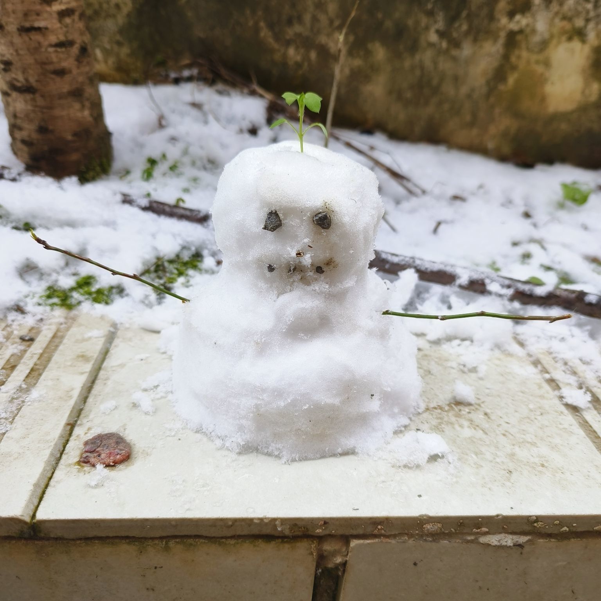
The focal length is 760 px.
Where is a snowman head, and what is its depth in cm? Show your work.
Pixel: (297, 216)
Opposite edges: (213, 207), (376, 227)
Apparent size = √((376 − 213)² + (227 − 207)²) = 164 px
True size ≈ 10.9 cm
Depth = focal length × true size ÷ apparent size = 760 × 10.9 ÷ 164 = 50.5 cm
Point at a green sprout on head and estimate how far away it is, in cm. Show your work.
Pixel: (302, 103)
Opposite edges: (300, 151), (304, 92)
Apparent size = √((304 − 300)² + (151 − 92)²) = 59 px
True size ≈ 4.1 cm
Depth = focal length × true size ÷ apparent size = 760 × 4.1 ÷ 59 = 52.8 cm
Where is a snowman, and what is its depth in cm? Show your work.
Pixel: (296, 315)
Opposite edges: (291, 142), (299, 459)
Apparent size = √((299 − 291)² + (459 − 142)²) = 317 px
True size ≈ 21.6 cm
Depth = focal length × true size ÷ apparent size = 760 × 21.6 ÷ 317 = 51.8 cm
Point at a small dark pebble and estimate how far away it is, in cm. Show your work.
Pixel: (106, 449)
Opposite edges: (81, 454), (131, 446)
Apparent size = √((131 − 81)² + (454 − 446)²) = 51 px
True size ≈ 3.5 cm
Depth = focal length × true size ÷ apparent size = 760 × 3.5 ÷ 51 = 52.2 cm
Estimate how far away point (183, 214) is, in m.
0.78
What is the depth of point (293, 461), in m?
0.53
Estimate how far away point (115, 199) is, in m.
0.80
